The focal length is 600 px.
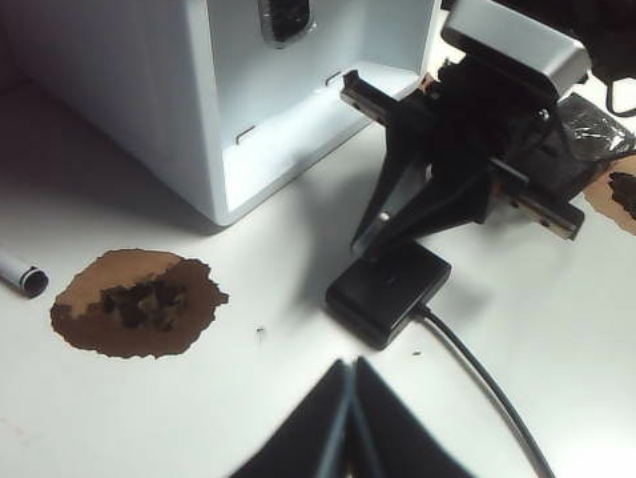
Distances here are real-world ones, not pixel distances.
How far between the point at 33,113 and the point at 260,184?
215 mm

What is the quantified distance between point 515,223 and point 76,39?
1.078ft

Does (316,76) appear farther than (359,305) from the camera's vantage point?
Yes

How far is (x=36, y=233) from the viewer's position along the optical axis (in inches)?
17.11

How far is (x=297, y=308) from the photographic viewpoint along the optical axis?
1.296 ft

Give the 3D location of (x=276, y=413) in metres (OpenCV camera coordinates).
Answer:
(-0.024, 0.100, 0.352)

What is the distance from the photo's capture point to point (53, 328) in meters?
0.388

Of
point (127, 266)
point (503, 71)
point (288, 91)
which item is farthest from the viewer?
point (288, 91)

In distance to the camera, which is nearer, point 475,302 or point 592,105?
point 475,302

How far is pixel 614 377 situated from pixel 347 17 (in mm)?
324

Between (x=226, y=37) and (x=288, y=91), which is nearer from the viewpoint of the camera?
(x=226, y=37)

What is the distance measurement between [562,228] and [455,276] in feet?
0.315

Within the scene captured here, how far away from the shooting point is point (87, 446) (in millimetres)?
342

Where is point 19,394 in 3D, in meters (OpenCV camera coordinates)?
(-0.172, 0.090, 0.361)

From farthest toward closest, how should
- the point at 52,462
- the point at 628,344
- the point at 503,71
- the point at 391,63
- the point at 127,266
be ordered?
the point at 391,63
the point at 127,266
the point at 628,344
the point at 52,462
the point at 503,71

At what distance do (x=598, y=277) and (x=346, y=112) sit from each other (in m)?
0.229

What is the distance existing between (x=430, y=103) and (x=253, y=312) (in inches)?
6.78

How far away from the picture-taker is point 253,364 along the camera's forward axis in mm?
371

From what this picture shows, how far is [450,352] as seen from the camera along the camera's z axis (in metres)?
0.374

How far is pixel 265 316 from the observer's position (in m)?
0.392

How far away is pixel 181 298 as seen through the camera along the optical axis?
0.400 m

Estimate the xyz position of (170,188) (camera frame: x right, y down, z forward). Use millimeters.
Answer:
(-111, -38, 461)

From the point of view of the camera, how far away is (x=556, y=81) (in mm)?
284
